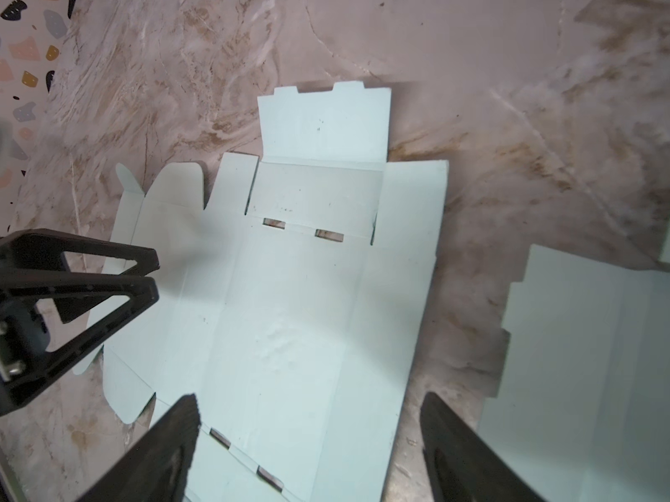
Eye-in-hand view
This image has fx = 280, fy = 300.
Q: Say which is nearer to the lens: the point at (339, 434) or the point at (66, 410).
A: the point at (339, 434)
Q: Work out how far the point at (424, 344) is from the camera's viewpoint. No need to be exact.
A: 150mm
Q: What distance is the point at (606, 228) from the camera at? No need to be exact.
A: 130mm
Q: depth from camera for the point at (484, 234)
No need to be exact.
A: 147mm
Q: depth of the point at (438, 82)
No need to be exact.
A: 167mm
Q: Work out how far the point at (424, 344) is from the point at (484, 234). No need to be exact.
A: 59mm
